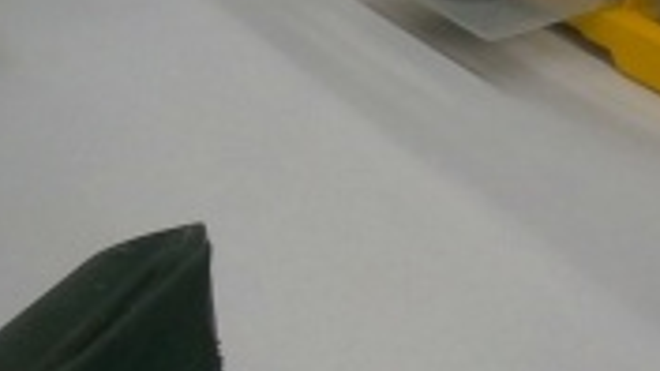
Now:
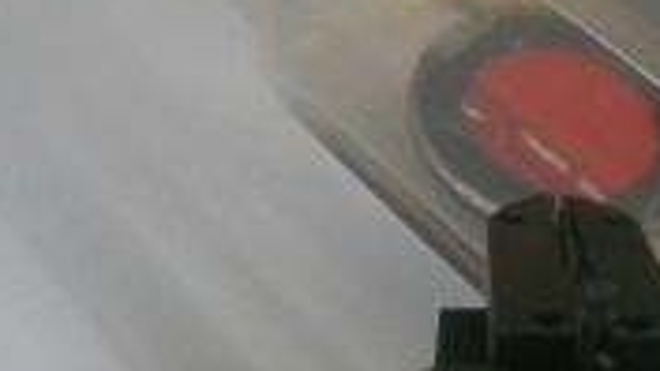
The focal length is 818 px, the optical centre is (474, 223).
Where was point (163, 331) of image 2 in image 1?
[293, 44]
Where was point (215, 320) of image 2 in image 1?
[314, 44]
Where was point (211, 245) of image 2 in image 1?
[314, 27]
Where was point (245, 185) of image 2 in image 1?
[330, 15]
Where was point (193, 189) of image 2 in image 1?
[307, 14]
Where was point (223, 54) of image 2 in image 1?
out of view
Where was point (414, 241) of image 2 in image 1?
[403, 34]
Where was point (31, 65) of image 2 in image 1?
out of view
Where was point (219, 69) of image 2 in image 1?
out of view
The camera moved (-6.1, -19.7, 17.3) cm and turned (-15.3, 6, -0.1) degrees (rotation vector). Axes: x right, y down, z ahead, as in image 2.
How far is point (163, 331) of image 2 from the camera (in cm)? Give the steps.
Same point in image 1: (293, 44)
Lens distortion: small
Corrected for the turn = (293, 44) rotated by (15.3, -6, 0.1) degrees = (176, -216)
Parallax in y = -216 − 331 = -547 px
Pixels from centre = -216 − 223 = -439 px
Depth = (focal length × move down − pixels from centre × move ahead) ÷ parallax = (818 × (-19.7) − (-439) × 17.3) ÷ (-547) = (-16114.6 − (-7594.7)) ÷ (-547) = -8519.9 ÷ (-547) = 15.6 cm
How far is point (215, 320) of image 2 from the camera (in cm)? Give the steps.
Same point in image 1: (314, 44)
Lens distortion: small
Corrected for the turn = (314, 44) rotated by (15.3, -6, 0.1) degrees = (201, -215)
Parallax in y = -215 − 320 = -535 px
Pixels from centre = -215 − 223 = -438 px
Depth = (focal length × move down − pixels from centre × move ahead) ÷ parallax = (818 × (-19.7) − (-438) × 17.3) ÷ (-535) = (-16114.6 − (-7577.4)) ÷ (-535) = -8537.2 ÷ (-535) = 16.0 cm
